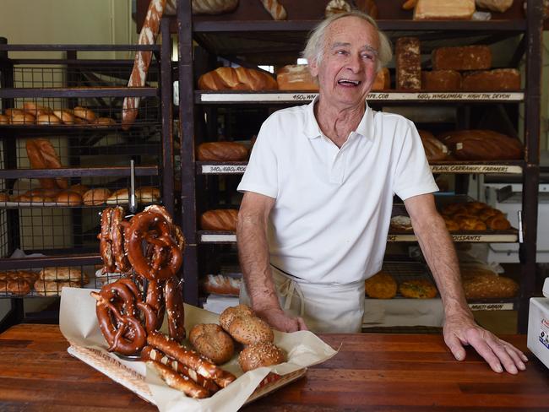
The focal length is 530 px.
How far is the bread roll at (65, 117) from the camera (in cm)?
274.6
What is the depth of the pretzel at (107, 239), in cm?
103.4
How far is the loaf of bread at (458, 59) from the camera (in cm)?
291.4
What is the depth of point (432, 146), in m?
2.80
